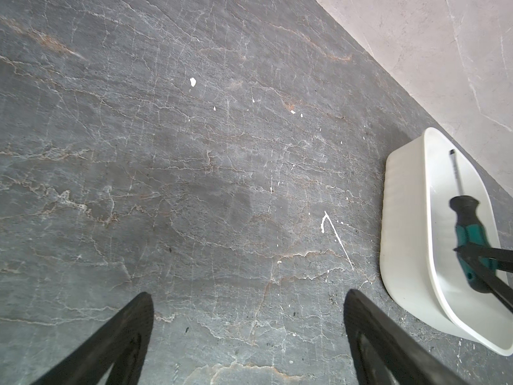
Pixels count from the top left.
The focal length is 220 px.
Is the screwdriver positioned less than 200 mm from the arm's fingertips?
no
